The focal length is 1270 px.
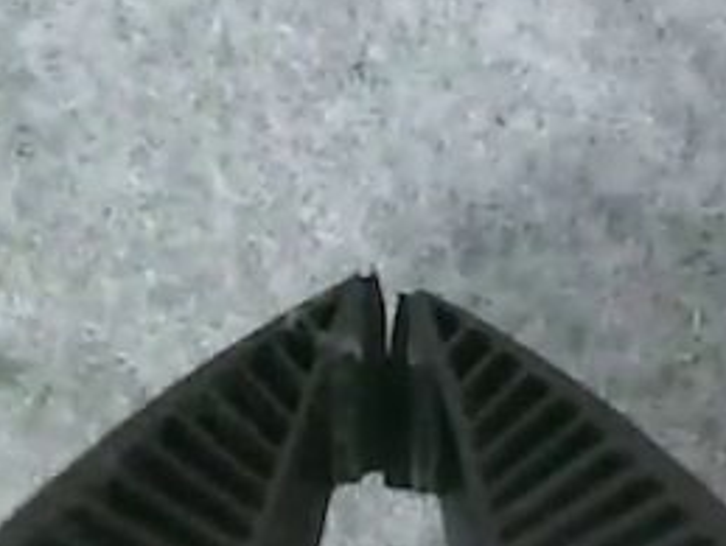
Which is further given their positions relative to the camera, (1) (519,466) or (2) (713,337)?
(2) (713,337)

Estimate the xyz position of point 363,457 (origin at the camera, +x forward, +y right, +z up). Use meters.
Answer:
(0.123, 0.000, -0.017)

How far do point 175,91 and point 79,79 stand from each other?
11mm

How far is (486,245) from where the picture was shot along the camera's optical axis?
151 millimetres

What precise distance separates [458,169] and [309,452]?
0.050 metres

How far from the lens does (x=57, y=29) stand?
0.497ft

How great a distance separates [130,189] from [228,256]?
0.014 meters

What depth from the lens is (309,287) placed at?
0.152m

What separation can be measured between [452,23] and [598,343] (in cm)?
4.2

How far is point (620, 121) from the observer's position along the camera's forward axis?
0.150 m

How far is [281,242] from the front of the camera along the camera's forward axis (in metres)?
0.152

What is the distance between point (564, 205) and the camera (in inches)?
5.94

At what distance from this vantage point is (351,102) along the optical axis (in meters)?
0.151

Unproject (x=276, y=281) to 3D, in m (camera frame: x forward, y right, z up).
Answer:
(0.152, -0.010, -0.001)

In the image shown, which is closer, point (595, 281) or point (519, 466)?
point (519, 466)

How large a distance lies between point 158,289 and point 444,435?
5.1 centimetres

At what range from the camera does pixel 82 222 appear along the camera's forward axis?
0.152 metres

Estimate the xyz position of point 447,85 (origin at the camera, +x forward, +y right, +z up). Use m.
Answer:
(0.151, 0.010, 0.022)

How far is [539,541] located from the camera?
0.315 feet

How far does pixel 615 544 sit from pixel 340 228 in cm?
6.6
